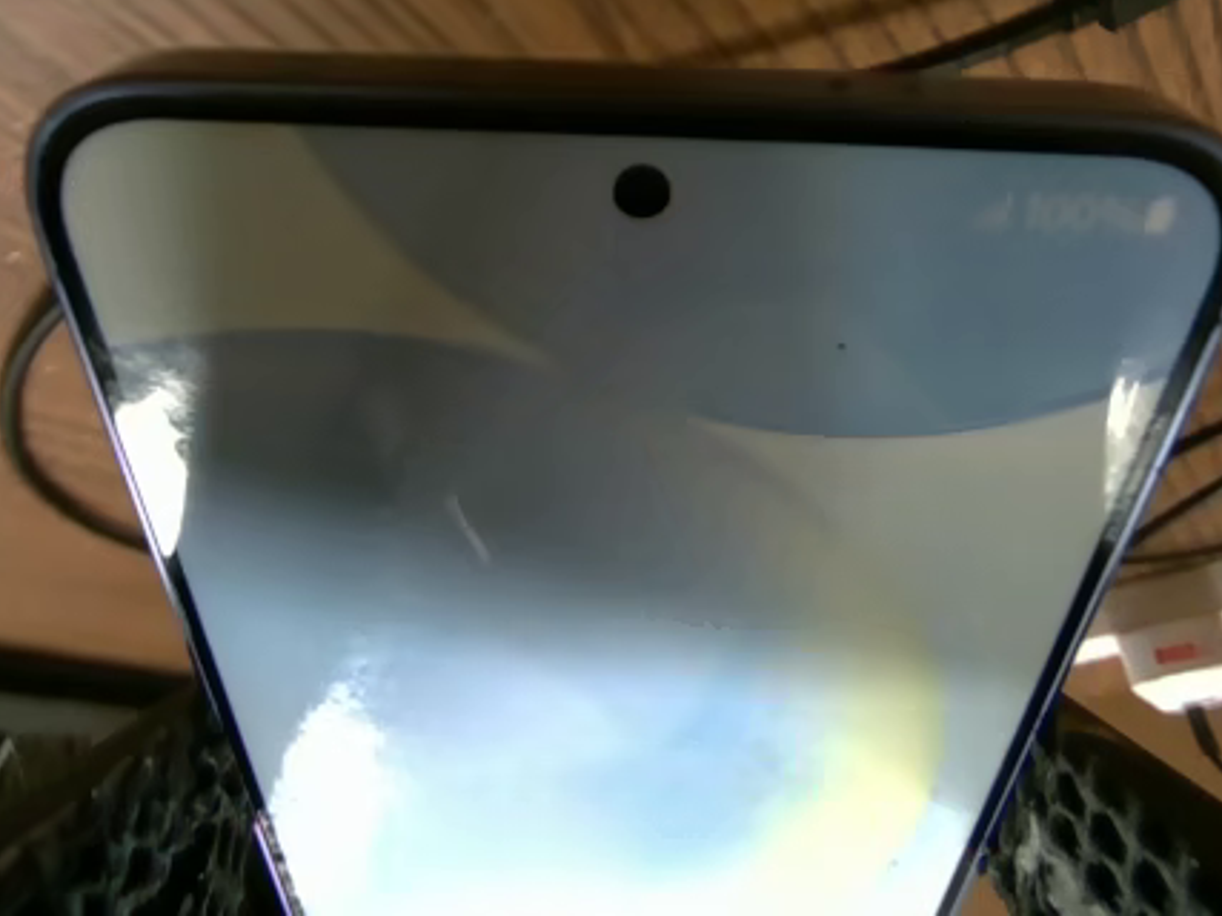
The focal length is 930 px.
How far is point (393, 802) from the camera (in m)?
0.09
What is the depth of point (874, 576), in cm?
7.5
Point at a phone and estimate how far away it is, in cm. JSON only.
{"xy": [645, 382], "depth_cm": 6.5}
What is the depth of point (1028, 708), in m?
0.08
